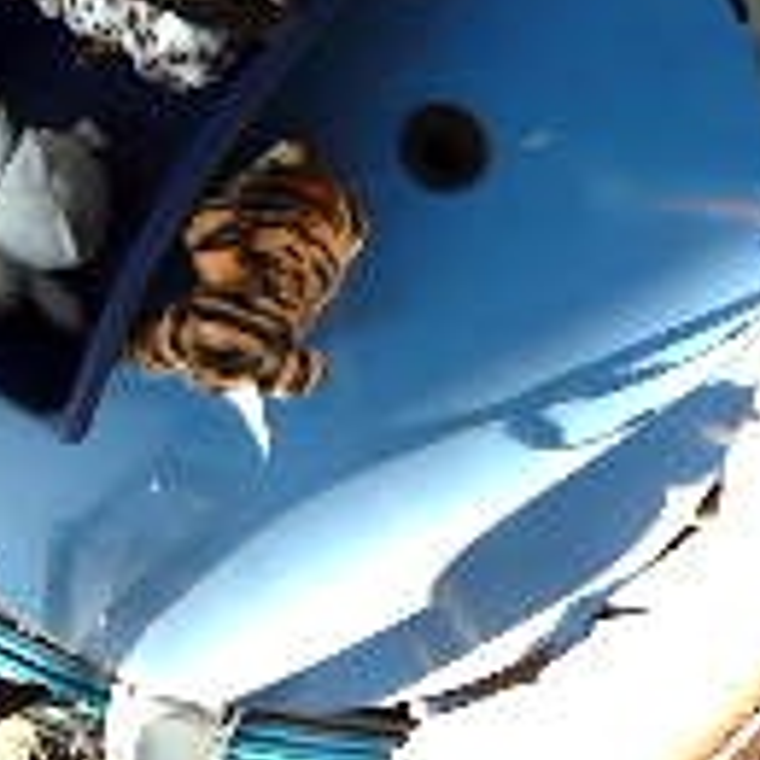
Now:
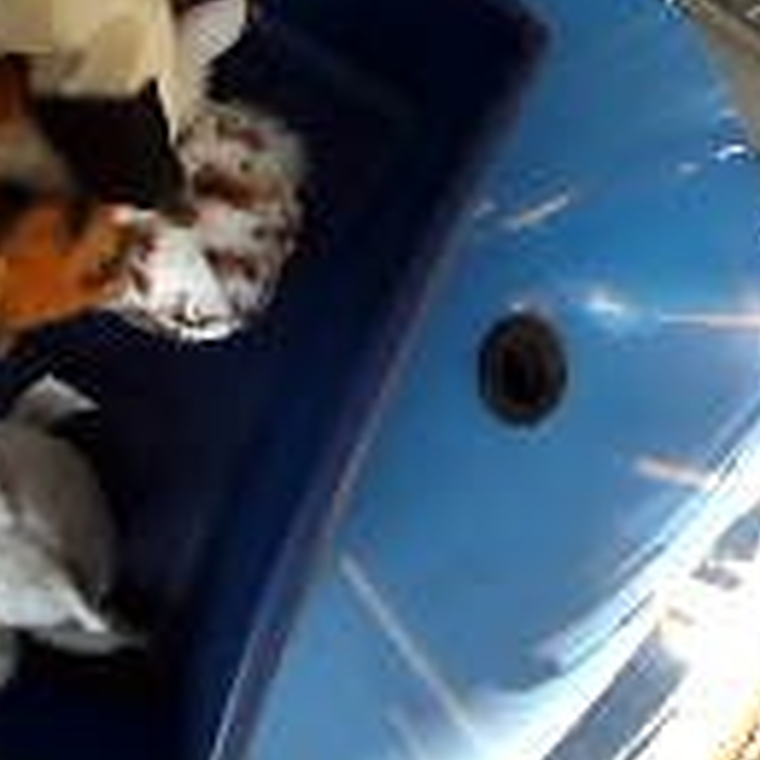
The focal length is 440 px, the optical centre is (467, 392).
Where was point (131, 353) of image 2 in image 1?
[144, 104]
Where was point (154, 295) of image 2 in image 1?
[155, 38]
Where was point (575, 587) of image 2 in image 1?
[495, 364]
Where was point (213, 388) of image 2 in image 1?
[193, 127]
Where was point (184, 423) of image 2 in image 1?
[170, 147]
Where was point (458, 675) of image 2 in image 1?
[366, 409]
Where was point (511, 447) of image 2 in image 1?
[423, 208]
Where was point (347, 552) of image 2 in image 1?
hidden
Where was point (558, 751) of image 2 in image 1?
[479, 555]
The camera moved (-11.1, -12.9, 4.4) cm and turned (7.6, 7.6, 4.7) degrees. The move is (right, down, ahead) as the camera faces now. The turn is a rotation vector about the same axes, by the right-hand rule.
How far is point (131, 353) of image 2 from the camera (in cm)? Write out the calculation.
Match in image 1: (144, 104)
Lens distortion: too large to triangulate
Depth ≈ 16.4 cm
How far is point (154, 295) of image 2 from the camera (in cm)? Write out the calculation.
Match in image 1: (155, 38)
Lens distortion: too large to triangulate
Depth ≈ 12.0 cm
